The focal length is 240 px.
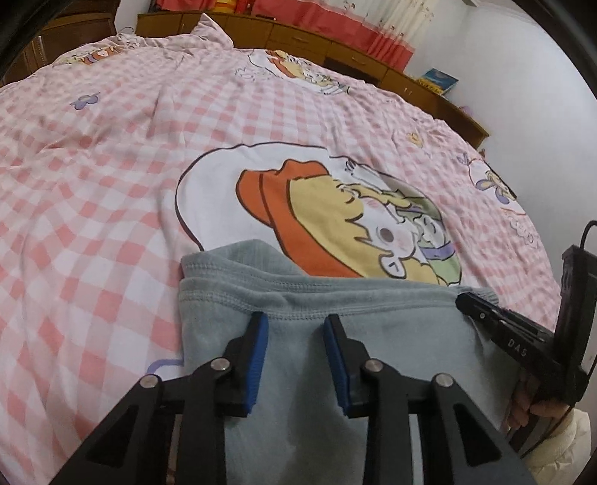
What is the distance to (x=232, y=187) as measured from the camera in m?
0.194

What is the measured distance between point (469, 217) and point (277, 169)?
1.164 feet

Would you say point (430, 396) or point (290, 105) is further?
point (290, 105)

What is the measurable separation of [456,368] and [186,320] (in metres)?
0.184

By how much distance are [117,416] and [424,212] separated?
1.088 feet

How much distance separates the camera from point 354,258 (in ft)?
0.594

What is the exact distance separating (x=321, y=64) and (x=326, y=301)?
226.4cm

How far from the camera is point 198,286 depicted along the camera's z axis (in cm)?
10.3

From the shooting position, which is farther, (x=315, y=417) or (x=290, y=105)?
(x=290, y=105)

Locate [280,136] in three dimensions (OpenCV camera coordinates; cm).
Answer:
(-2.4, -14.0, 29.2)

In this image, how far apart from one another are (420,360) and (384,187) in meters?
0.230

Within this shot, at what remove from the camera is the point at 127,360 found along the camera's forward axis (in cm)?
7.9

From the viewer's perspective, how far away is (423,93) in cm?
173.7

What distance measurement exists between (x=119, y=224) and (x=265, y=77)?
44.1cm

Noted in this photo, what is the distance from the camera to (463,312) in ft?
0.548

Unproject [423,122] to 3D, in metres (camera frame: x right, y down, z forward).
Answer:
(0.423, -0.416, 0.651)

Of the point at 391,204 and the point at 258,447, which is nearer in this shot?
the point at 258,447

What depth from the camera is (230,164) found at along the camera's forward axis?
0.726 ft

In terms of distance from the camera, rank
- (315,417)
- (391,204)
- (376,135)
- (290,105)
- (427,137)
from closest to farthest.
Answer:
1. (315,417)
2. (391,204)
3. (290,105)
4. (376,135)
5. (427,137)

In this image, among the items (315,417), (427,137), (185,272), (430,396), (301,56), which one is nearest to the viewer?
(430,396)

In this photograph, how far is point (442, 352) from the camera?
13.5 cm

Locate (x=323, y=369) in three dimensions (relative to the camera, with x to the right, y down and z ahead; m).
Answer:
(0.013, 0.062, 0.103)

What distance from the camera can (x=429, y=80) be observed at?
201.4cm
